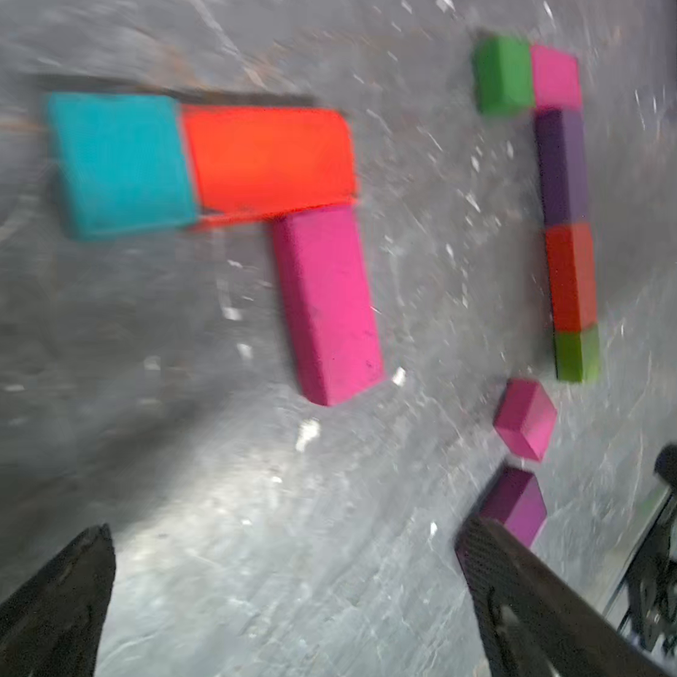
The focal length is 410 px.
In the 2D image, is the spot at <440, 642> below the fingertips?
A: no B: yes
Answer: B
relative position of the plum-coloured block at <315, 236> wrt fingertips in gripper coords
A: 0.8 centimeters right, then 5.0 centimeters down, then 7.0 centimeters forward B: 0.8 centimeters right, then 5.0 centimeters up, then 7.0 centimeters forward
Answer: B
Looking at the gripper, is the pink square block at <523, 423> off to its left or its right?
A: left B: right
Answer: B
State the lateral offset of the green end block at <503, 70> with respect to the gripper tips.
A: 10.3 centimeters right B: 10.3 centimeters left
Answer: A
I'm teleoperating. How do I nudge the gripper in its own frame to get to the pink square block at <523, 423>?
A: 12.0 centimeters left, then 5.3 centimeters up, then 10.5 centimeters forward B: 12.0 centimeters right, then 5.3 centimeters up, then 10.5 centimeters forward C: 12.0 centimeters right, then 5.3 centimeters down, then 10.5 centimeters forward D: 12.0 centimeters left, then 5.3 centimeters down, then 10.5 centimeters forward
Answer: C
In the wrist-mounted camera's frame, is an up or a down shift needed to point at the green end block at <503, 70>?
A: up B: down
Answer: A
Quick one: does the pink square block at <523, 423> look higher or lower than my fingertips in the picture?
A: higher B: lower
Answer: A
